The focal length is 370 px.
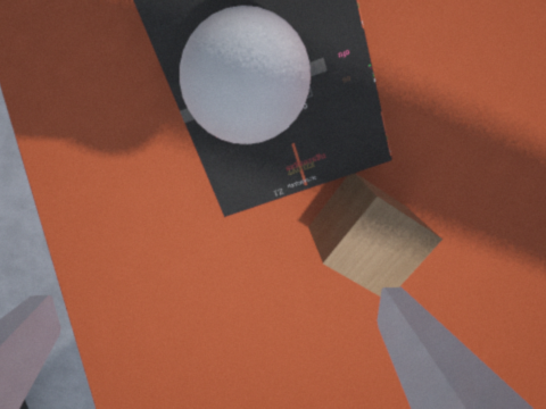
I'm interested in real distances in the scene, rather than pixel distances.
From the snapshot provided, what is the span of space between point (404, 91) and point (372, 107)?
3.0 centimetres

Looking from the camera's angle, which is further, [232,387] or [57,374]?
[57,374]

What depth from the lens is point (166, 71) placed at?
0.714 feet

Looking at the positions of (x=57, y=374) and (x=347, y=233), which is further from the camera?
(x=57, y=374)

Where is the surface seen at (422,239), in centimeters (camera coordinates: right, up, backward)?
(9.0, -2.1, -23.1)

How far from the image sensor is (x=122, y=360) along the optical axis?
312 mm

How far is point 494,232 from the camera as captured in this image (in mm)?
295

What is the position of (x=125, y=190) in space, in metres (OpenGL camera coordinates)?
(-0.104, 0.010, -0.257)

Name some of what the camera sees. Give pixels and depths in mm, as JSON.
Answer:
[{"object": "cube", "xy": [371, 235], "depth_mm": 227}, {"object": "ball", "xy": [245, 74], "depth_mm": 160}, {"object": "book", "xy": [325, 120], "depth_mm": 237}]

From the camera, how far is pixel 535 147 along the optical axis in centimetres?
27.2

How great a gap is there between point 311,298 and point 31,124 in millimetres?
239

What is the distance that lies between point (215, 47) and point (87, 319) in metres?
0.24

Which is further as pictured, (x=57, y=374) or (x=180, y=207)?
(x=57, y=374)

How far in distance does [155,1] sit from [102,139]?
0.09m

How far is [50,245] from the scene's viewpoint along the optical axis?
0.27 meters

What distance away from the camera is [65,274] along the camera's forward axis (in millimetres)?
277

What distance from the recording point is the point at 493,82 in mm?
252

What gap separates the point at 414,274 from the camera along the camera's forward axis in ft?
1.00
